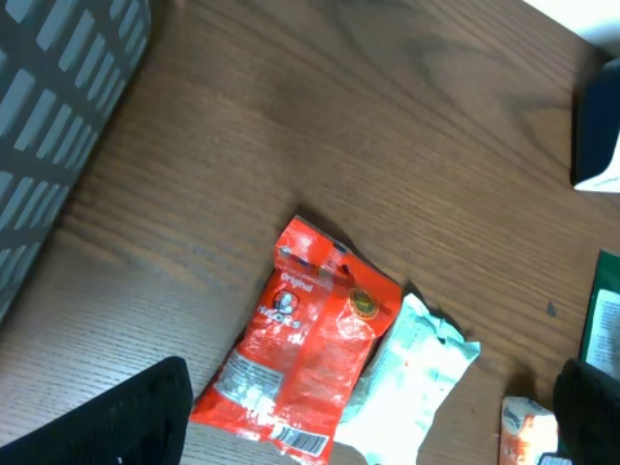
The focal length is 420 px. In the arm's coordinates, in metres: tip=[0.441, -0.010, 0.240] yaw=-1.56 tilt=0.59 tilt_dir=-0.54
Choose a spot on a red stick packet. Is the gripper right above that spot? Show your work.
Red stick packet: at (277, 395)
Where the gripper would land: (266, 290)
Offset right in the picture: about 0.007 m
Offset up in the picture: about -0.074 m
Picture right, in the arm's axes = (cos(yaw), sin(yaw)) = (cos(-1.56), sin(-1.56)) = (0.011, -1.000)
Picture up, in the arm's axes = (-sin(yaw), cos(yaw)) = (1.000, 0.011)
Move = offset right * picture right + offset up * picture up = 0.007 * (0.011, -1.000) + (-0.074) * (1.000, 0.011) = (-0.074, -0.008) m
Target = tip + move = (0.441, -0.010) + (-0.074, -0.008) = (0.367, -0.018) m
Distance to move = sqrt((-0.074)^2 + (-0.008)^2) = 0.074 m
Lined up (within 0.02 m)? 0.074 >= 0.02, so no
